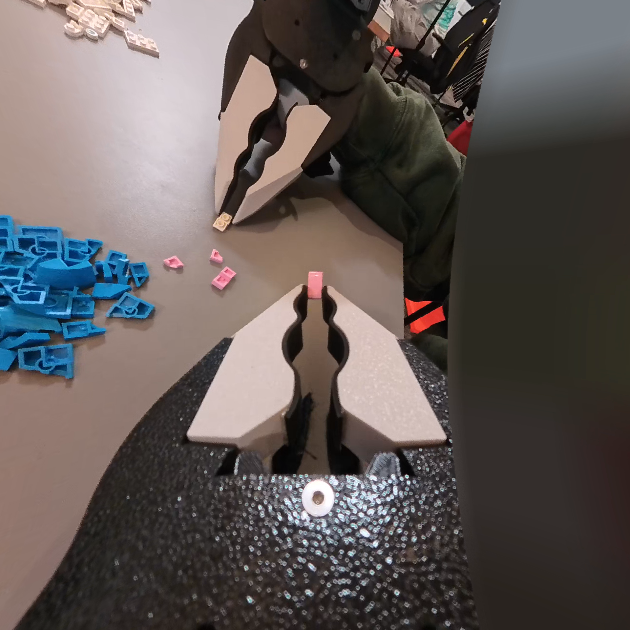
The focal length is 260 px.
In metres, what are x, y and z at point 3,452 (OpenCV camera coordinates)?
(-0.117, 0.052, 0.099)

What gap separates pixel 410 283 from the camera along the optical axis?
0.34 m

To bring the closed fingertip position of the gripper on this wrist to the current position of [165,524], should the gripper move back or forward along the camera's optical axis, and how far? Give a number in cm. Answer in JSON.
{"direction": "back", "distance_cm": 10.6}

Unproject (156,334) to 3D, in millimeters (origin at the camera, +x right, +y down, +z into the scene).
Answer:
(-86, 11, 143)

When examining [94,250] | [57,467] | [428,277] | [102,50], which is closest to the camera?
[57,467]

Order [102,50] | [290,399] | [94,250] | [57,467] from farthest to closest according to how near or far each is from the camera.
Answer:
[102,50] > [94,250] > [57,467] > [290,399]

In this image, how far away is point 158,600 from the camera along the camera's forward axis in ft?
0.13

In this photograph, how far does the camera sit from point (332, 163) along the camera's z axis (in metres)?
0.32

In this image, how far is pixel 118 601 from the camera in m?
0.04

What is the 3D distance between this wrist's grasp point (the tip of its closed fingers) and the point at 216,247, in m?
0.09

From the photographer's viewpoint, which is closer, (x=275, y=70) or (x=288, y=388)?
(x=288, y=388)

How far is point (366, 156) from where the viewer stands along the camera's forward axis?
269mm

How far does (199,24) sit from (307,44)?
246 millimetres

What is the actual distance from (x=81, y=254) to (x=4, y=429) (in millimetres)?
84

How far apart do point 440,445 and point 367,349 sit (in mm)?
36

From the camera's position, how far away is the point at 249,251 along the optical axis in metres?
0.20

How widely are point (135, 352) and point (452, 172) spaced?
31.9 centimetres

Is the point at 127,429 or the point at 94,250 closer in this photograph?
the point at 127,429

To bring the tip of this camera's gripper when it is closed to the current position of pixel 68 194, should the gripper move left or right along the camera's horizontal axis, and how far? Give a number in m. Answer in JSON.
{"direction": "left", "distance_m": 0.143}

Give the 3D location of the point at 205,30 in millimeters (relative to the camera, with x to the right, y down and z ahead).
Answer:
(-129, -336, 312)

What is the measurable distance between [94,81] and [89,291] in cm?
18.1

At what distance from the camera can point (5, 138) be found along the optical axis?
149 millimetres

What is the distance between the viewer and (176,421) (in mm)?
67

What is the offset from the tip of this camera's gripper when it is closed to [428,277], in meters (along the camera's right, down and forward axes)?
(0.140, -0.031, 0.174)

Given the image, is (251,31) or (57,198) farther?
(251,31)

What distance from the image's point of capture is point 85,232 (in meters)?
0.15

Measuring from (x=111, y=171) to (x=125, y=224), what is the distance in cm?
4.3
